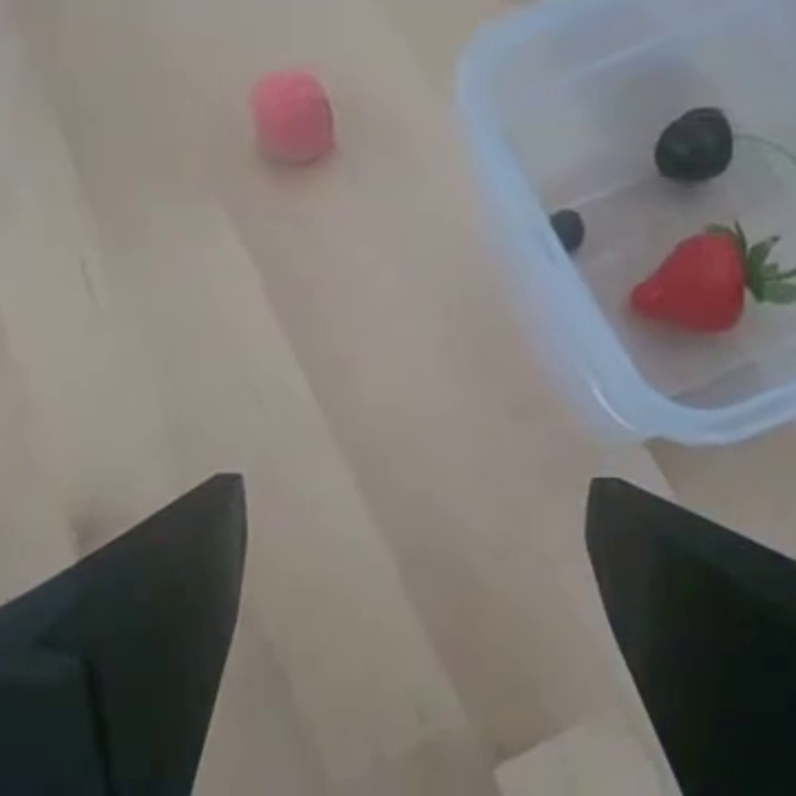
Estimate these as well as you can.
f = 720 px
Prompt: Scanning sideways across the image, starting from which edge, left or right, would the dark round berry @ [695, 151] turn up later?
[a] left
[b] right
Response: [a] left

Prompt: Of the two sideways gaps around the dark round berry, is the gap to the left border the smaller one?
[a] yes
[b] no
Response: [b] no

